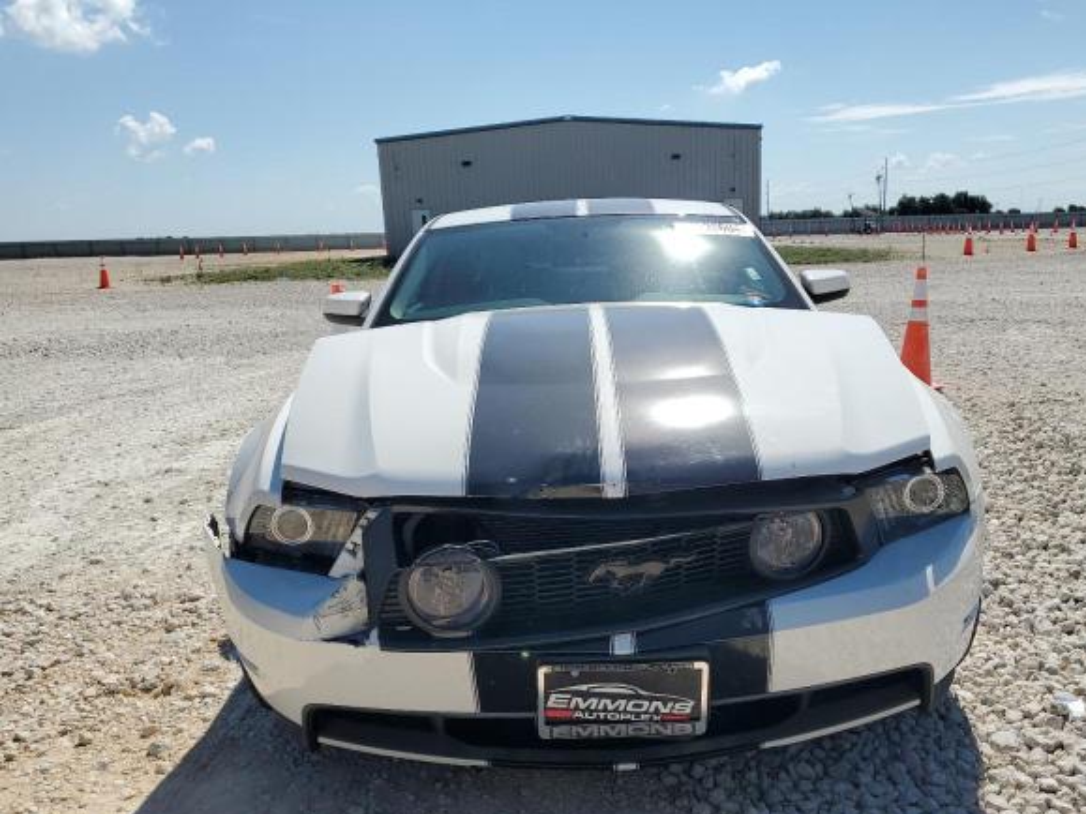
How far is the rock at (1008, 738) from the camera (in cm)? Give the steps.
Endpoints: (988, 739), (1022, 740)
Physical size ≈ 8.9 cm
Size in pixels = √((1022 − 988)² + (740 − 739)²) = 34 px
Focal length ≈ 920 px
Depth = focal length × physical size ÷ size in pixels = 920 × 8.9 ÷ 34 = 240.8 cm
